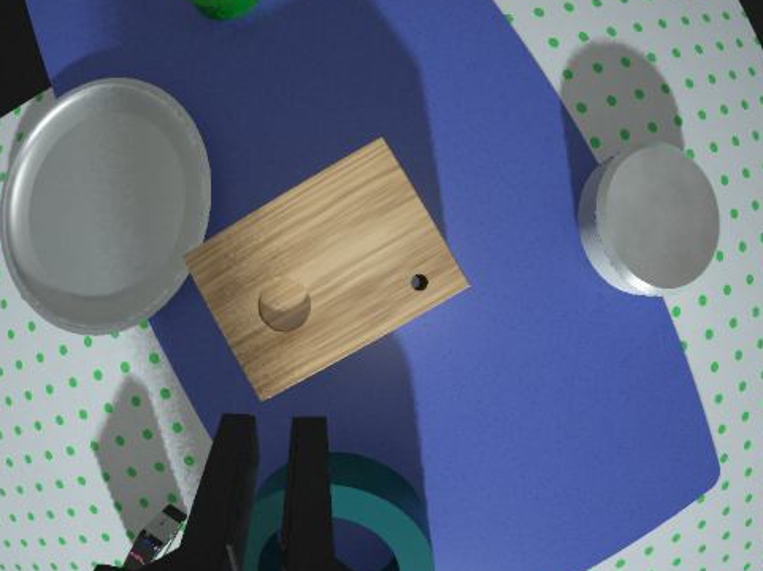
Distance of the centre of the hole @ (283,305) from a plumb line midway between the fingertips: 3.4 centimeters
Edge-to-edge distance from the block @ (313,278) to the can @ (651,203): 7.9 centimeters
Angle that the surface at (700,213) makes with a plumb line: 90°
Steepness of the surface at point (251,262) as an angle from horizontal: 0°
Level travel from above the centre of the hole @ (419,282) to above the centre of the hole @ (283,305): 6.0 centimeters
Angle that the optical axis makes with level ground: 89°
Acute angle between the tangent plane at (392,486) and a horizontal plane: 90°
